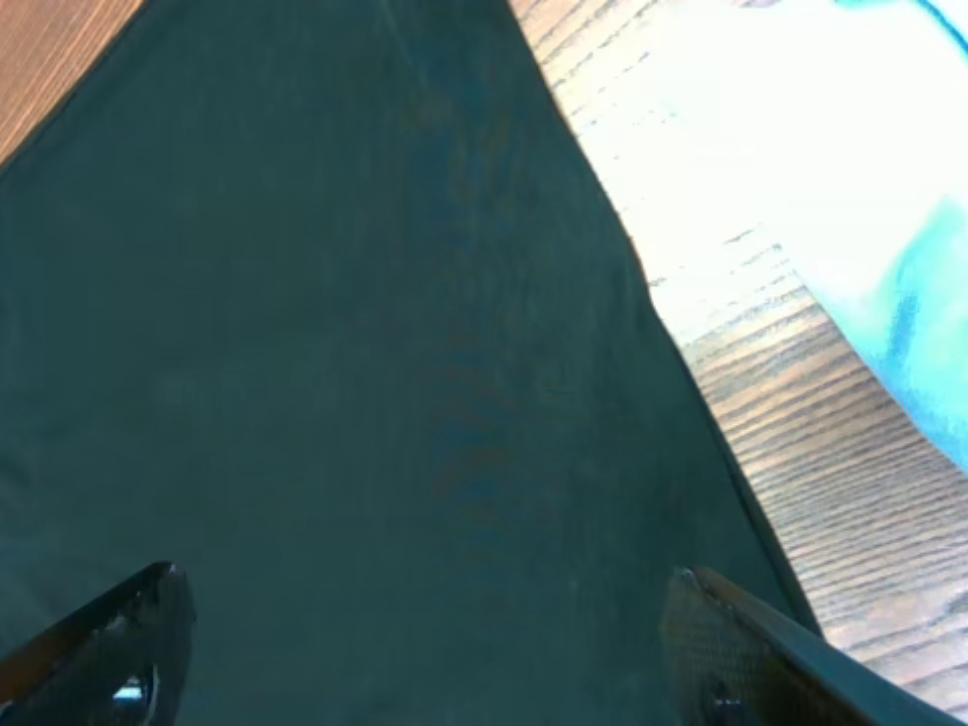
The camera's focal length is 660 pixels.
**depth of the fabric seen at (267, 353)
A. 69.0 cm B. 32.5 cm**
B

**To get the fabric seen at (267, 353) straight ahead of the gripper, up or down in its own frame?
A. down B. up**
A

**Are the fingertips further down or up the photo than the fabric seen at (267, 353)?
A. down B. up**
A

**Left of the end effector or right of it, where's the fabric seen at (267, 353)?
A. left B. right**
A

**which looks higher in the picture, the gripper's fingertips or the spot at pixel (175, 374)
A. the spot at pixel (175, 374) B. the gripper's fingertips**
A

